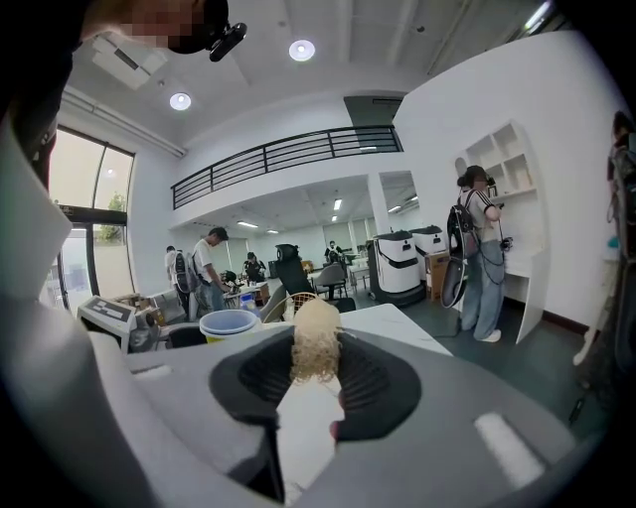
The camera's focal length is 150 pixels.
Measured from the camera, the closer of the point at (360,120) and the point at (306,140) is the point at (306,140).
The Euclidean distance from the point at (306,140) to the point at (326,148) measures 51 cm.
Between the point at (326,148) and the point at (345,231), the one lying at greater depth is the point at (345,231).
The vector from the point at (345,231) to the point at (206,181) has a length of 496 cm.
